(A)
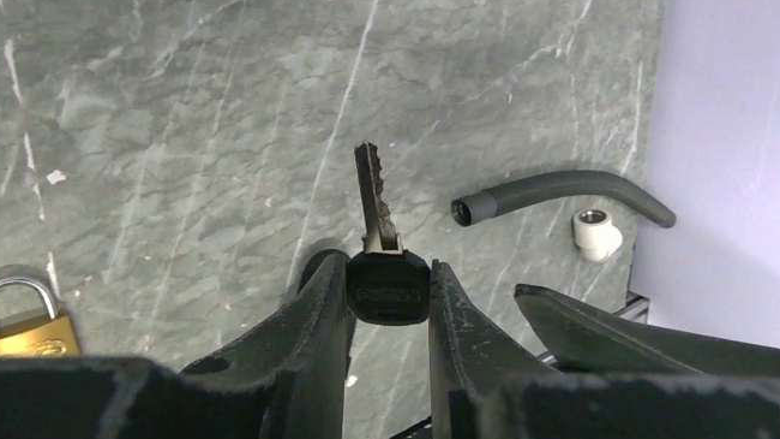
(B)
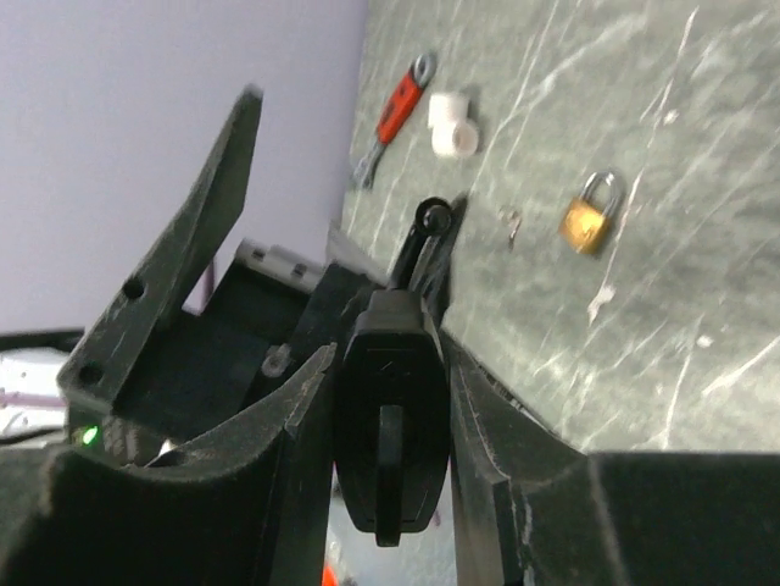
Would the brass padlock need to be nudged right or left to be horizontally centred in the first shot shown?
right

